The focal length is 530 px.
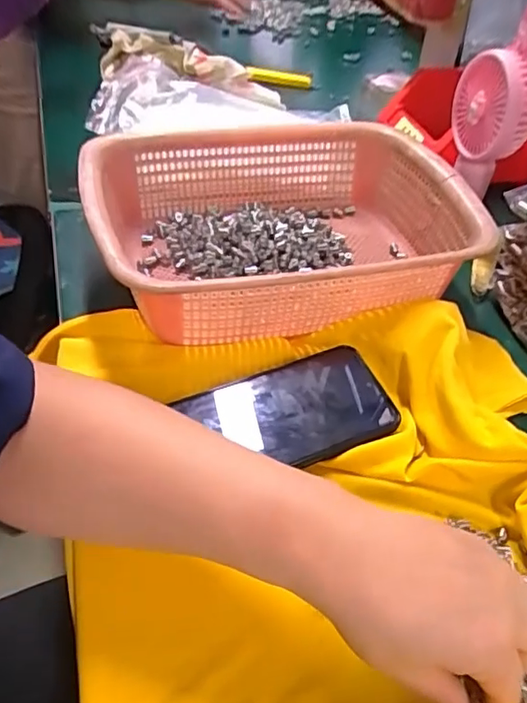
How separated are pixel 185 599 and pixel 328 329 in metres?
0.237

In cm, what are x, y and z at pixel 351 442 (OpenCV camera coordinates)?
(5.9, 6.4, 34.3)

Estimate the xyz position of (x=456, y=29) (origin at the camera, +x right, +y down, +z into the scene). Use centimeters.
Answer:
(21.8, -33.4, 68.9)

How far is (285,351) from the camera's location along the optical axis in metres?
0.406

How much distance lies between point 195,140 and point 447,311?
0.861 feet

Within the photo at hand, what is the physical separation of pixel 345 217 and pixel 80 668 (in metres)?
0.466

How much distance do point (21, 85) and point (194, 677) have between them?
91.0cm

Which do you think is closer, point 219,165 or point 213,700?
point 213,700

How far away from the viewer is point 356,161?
1.856ft

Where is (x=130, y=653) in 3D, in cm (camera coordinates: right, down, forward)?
(-6.7, 15.2, 23.8)

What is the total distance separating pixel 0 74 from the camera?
912 mm

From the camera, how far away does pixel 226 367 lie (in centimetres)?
40.8

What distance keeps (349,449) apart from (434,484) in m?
0.060

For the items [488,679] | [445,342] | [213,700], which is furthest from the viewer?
[445,342]

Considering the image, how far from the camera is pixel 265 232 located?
0.483m

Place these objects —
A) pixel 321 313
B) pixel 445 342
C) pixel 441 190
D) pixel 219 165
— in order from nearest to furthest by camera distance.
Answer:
1. pixel 445 342
2. pixel 321 313
3. pixel 441 190
4. pixel 219 165

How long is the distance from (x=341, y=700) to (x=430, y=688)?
0.159 ft

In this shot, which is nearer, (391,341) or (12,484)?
(12,484)

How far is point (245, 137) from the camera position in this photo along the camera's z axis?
20.52 inches

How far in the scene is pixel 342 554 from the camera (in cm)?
20.6

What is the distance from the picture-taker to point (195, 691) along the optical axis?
0.230 metres

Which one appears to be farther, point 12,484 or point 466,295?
point 466,295

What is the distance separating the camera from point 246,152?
531mm
